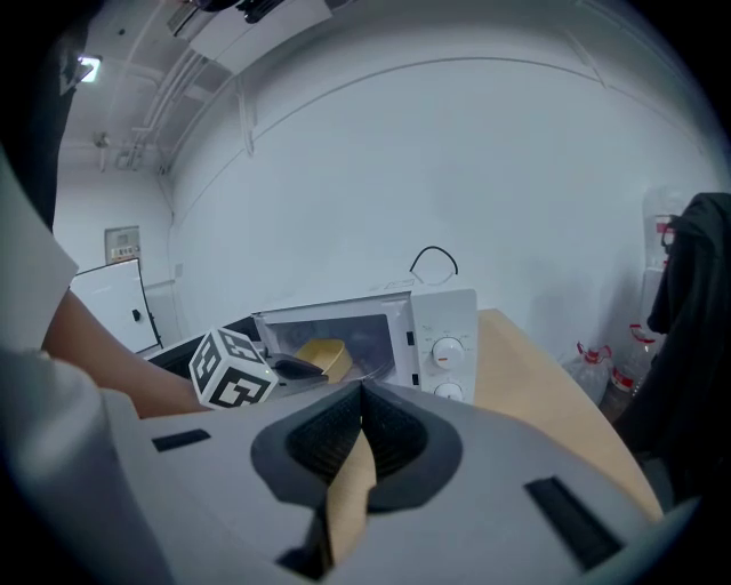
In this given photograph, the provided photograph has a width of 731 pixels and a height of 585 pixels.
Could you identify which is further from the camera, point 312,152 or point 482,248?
point 312,152

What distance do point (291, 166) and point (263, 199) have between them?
26.5 centimetres

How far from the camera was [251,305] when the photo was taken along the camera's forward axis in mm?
1084

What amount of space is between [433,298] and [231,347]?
0.230 meters

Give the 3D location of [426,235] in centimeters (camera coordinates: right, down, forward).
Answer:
(25.6, -24.3, 68.5)

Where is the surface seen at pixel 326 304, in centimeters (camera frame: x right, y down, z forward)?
(-6.5, 1.8, 27.6)

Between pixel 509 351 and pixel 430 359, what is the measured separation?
13.89 inches

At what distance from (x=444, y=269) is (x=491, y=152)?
563mm

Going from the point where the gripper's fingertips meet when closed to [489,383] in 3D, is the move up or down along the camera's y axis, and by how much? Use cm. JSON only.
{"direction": "down", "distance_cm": 13.7}

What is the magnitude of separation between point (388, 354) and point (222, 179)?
5.358 ft

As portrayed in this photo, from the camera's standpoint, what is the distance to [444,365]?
19.1cm

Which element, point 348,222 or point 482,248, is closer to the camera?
point 482,248

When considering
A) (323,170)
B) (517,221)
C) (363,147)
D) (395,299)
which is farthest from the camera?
(323,170)

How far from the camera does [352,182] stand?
2.355 feet

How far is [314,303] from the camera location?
0.286 meters

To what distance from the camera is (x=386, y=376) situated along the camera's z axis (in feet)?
1.195

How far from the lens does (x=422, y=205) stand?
660mm

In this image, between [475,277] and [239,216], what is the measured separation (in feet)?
4.686

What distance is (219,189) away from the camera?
96.9 cm

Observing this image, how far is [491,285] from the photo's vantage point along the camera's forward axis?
64.8cm

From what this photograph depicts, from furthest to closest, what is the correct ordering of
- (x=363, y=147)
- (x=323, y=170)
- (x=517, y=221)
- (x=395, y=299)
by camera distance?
(x=323, y=170) > (x=363, y=147) > (x=517, y=221) > (x=395, y=299)

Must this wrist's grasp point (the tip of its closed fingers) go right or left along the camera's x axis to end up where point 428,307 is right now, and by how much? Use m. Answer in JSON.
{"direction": "right", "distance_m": 0.081}

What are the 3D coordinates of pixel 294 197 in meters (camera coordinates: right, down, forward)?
(-0.384, -0.517, 0.815)

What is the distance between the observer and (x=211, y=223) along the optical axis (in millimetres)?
1064

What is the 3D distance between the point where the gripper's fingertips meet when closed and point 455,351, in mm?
140

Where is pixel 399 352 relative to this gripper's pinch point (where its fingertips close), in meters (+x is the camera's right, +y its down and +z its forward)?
(0.059, 0.039, 0.152)

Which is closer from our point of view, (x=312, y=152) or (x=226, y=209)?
(x=312, y=152)
